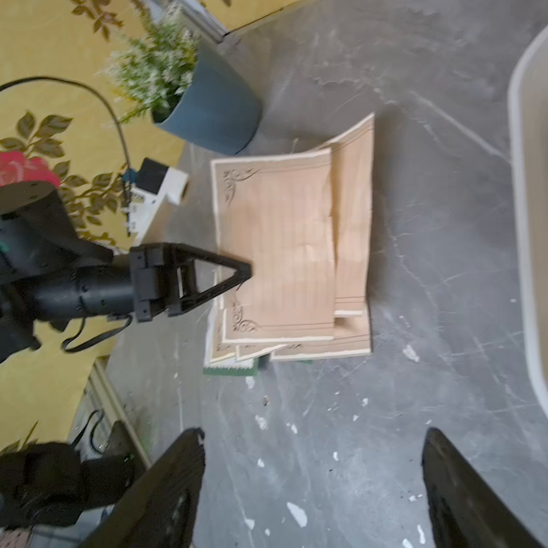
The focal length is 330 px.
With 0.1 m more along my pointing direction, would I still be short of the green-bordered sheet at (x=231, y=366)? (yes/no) yes
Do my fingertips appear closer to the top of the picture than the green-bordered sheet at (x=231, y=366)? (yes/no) no
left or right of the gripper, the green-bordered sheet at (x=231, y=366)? left
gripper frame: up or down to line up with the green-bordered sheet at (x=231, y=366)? down
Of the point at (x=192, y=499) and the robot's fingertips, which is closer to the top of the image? the robot's fingertips
